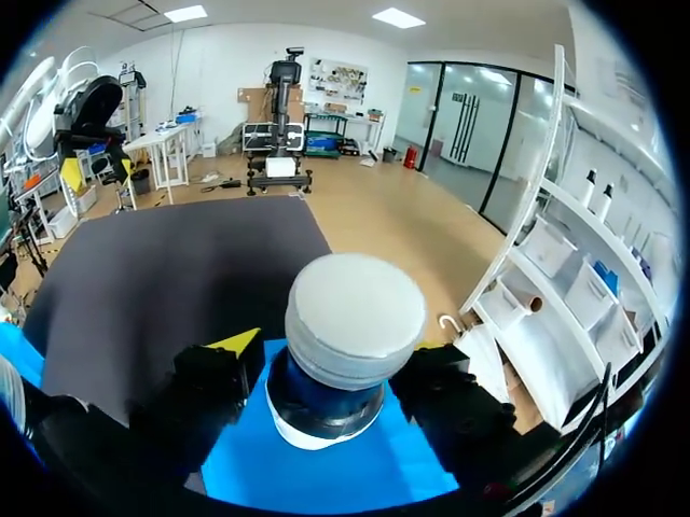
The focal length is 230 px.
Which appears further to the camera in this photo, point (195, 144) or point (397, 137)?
point (397, 137)

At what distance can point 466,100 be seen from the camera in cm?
242.7

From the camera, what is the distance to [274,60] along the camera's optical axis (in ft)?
8.491

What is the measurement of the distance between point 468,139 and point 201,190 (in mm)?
3629

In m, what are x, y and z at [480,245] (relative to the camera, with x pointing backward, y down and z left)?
(-2.060, -0.073, -1.579)

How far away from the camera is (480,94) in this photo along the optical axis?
2.160m

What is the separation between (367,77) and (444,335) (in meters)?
4.244

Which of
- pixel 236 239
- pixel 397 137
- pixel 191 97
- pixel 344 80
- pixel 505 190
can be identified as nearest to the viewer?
pixel 236 239

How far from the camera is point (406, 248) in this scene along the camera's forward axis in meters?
1.821

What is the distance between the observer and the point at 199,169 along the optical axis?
2604mm

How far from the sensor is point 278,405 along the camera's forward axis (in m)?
0.089

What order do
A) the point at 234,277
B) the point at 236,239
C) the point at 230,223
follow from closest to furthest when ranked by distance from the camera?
1. the point at 234,277
2. the point at 236,239
3. the point at 230,223

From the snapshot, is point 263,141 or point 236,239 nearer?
point 236,239

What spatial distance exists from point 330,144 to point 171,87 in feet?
9.860

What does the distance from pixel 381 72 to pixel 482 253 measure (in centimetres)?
366.5

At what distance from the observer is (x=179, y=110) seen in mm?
2567

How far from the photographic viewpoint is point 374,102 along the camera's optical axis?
362.3 cm

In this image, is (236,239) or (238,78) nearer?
(236,239)

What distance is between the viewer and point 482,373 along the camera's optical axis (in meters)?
0.906

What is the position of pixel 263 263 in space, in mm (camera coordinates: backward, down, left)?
(-356, 18, 110)

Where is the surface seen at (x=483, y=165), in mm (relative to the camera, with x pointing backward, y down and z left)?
(-2521, -1221, -2132)

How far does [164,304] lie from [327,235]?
5.214 feet

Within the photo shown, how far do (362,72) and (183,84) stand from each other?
311.3cm
